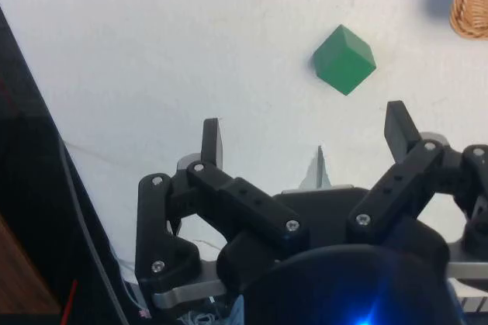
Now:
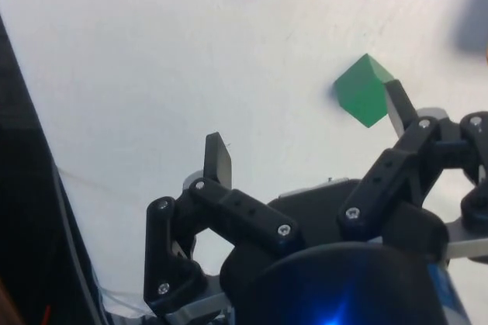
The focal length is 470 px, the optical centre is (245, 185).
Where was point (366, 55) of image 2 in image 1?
[340, 26]
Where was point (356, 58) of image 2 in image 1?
[331, 30]
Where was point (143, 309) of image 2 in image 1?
hidden
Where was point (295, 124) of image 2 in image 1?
[281, 96]
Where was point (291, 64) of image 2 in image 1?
[271, 39]
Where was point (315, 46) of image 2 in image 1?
[291, 20]
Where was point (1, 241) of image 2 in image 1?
[29, 223]
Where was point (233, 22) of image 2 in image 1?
[212, 3]
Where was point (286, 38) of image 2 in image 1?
[264, 14]
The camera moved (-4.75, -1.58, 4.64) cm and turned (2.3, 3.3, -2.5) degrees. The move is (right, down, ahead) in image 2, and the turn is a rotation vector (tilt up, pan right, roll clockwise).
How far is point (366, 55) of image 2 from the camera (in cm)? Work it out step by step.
Match in image 1: (340, 26)
Lens distortion: small
Without the rotation = (340, 26) rotated by (-2.3, -3.3, 2.5) degrees = (317, 52)
Shift in x = 317 - 366 = -49 px
Pixels from centre = 317 - 245 = 72 px
Depth = (focal length * move right - pixels from centre * move ahead) / shift = (470 * (-4.75) - 72 * 4.64) / (-49) = (-2232.5 - 334.08) / (-49) = -2566.58 / (-49) = 52.4 cm
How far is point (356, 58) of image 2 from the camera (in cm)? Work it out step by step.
Match in image 1: (331, 30)
Lens distortion: small
Without the rotation = (331, 30) rotated by (-2.3, -3.3, 2.5) degrees = (309, 55)
Shift in x = 309 - 356 = -47 px
Pixels from centre = 309 - 245 = 64 px
Depth = (focal length * move right - pixels from centre * move ahead) / shift = (470 * (-4.75) - 64 * 4.64) / (-47) = (-2232.5 - 296.96) / (-47) = -2529.46 / (-47) = 53.8 cm
